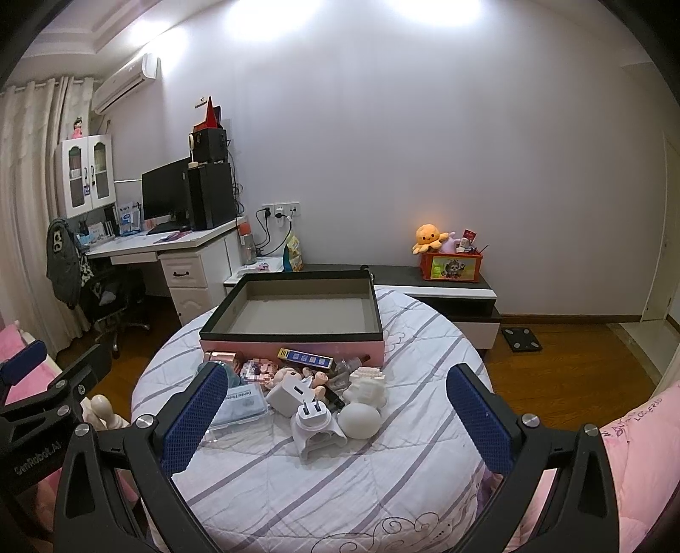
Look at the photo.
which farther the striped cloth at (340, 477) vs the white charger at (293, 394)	the white charger
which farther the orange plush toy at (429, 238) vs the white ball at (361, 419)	the orange plush toy
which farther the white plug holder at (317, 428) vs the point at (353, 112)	the point at (353, 112)
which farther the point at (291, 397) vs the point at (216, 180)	the point at (216, 180)
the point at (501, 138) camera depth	1.120 metres
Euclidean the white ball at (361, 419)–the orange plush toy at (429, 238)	1.215 metres
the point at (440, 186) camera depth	1.328 metres
